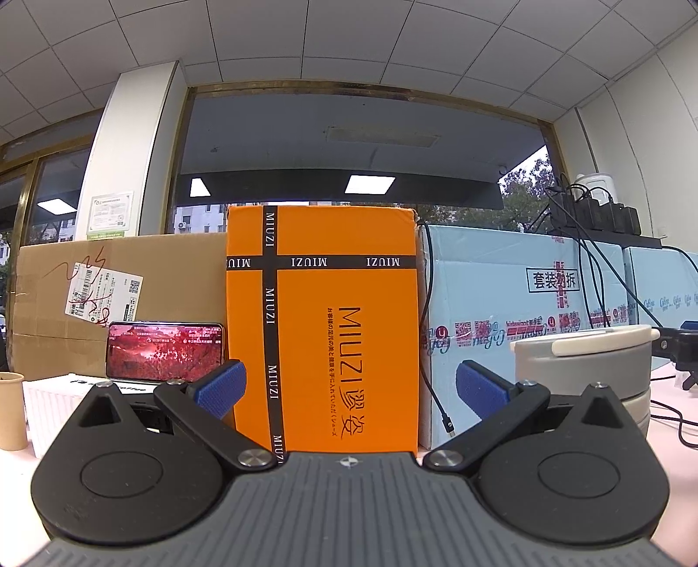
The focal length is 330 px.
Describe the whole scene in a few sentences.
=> A dark gripper with two rounded jaws and blue pads reaches over a pale table. Behind it stand a brown cardboard box, an orange box with black bands and light blue boxes, along with a phone, a cup, a pale round container and some black cables. Large windows and a tiled ceiling are visible in the background.
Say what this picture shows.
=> The picture shows a robot gripper in front of a row of boxes and other items on a table, in a room with large windows.
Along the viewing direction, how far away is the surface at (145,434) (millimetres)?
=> 60
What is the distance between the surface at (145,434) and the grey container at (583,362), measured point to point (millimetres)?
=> 152
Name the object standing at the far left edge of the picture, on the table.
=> It is a tan cup, partly cut off by the edge of the picture.
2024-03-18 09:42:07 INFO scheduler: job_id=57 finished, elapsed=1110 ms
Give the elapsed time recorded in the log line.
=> The elapsed time was 1110 ms.
